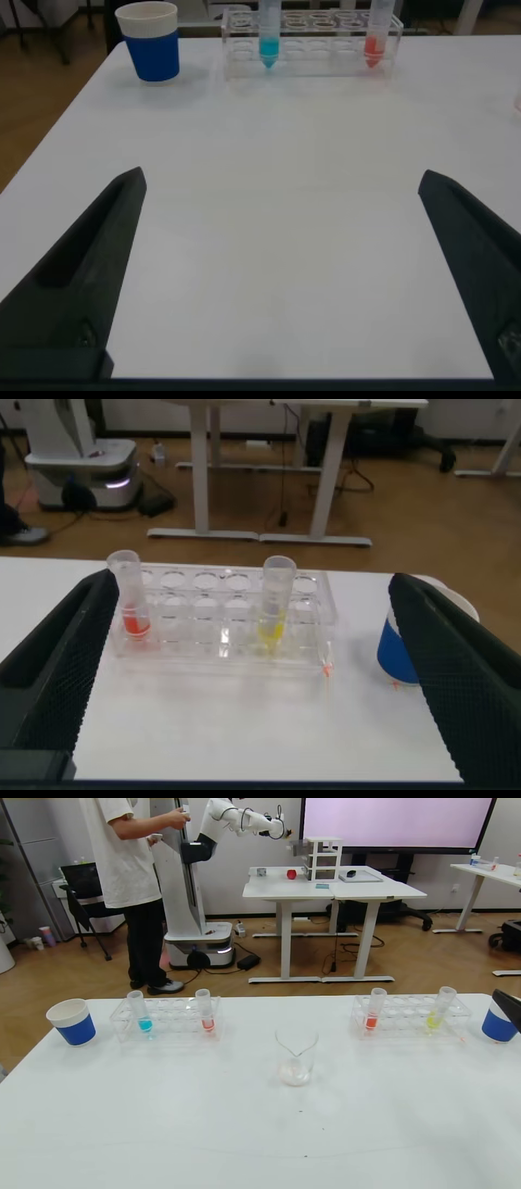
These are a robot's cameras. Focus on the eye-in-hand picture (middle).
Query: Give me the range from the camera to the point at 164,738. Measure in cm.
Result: Approx. 32.3 cm
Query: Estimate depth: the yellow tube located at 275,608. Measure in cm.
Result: Approx. 34.8 cm
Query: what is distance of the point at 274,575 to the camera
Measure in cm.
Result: Approx. 32.4 cm
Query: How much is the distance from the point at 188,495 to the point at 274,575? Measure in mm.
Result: Approx. 2072 mm
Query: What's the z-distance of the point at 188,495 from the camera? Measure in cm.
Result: Approx. 224.4 cm
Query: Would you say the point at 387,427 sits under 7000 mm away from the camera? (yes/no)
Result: Yes
